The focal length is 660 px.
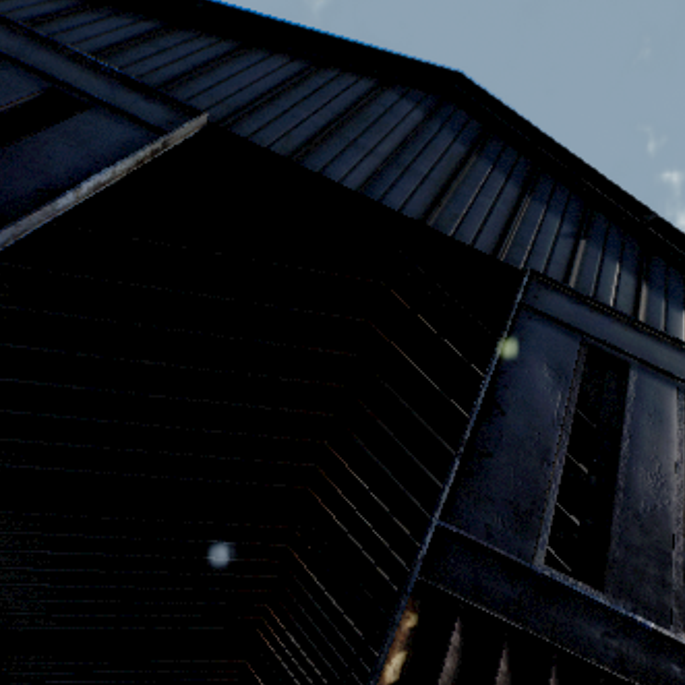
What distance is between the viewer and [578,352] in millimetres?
9201

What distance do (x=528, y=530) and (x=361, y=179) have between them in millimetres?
7007

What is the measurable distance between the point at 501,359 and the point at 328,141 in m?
5.65

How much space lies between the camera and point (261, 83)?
13.3m

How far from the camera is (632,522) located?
704cm

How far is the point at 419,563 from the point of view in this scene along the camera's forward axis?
5900 millimetres

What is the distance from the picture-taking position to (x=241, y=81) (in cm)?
1308

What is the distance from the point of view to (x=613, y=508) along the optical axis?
713 cm

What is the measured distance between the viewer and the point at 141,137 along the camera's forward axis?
34.0 feet

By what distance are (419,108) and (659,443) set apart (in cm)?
911

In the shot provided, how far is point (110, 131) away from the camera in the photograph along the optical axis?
33.6ft

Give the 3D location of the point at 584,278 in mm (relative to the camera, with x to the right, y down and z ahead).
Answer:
(4138, -1027, 11194)

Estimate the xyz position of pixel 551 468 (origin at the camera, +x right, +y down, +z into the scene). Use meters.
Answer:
(2.44, 1.47, 7.36)

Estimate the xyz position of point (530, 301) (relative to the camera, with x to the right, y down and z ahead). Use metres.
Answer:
(2.85, -0.57, 9.88)

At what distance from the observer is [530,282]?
10.3 metres
